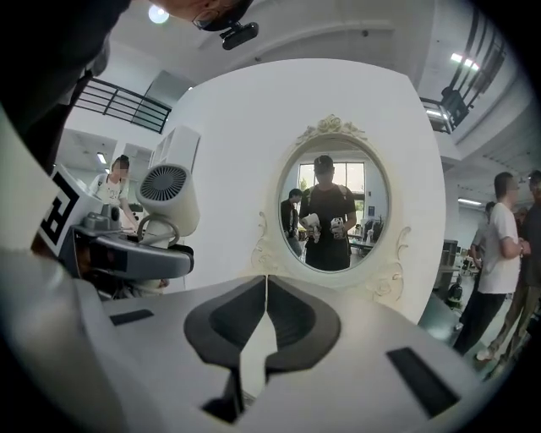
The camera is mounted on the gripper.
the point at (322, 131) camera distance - 18 inches.
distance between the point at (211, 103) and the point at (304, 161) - 54 inches.
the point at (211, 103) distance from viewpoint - 42 inches.
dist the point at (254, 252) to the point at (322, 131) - 25 inches.
